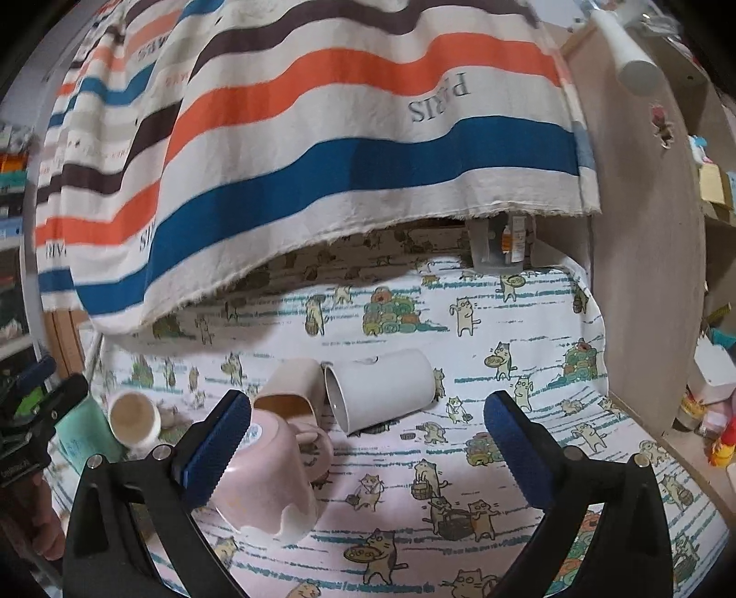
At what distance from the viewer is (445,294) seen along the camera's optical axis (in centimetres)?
35.6

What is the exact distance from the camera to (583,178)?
0.822 feet

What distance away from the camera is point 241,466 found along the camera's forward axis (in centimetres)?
13.8

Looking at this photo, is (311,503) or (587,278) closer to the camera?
(311,503)

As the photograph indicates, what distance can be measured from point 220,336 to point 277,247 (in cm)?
17.9

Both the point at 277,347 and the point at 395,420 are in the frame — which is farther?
the point at 277,347

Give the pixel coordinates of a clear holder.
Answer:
(502,249)

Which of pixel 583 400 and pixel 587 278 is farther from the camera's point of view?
pixel 587 278

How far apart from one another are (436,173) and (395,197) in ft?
0.25

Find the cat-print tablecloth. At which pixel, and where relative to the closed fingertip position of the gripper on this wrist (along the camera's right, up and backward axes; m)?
(460,368), offset (0.122, -0.042, -0.230)

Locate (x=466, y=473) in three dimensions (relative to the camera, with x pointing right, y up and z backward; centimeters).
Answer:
(9.1, -15.2, -22.1)

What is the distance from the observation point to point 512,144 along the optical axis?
0.815ft

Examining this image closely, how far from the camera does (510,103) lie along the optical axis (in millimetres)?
234

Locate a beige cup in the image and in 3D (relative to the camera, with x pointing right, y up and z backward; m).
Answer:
[290, 387], at (-0.085, -0.084, -0.291)

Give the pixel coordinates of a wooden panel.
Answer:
[644, 230]

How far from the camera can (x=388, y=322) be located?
370 mm

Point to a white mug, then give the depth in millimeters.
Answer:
(382, 391), 288 millimeters

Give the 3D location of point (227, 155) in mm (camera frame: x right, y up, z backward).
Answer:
(-169, 184, -270)

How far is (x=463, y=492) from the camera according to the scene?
198 millimetres

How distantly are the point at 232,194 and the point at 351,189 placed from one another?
0.14 meters

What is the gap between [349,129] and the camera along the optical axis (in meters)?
0.27

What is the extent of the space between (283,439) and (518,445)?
149 mm

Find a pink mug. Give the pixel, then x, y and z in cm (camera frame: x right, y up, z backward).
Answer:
(272, 479), at (-6.0, -10.6, -14.6)
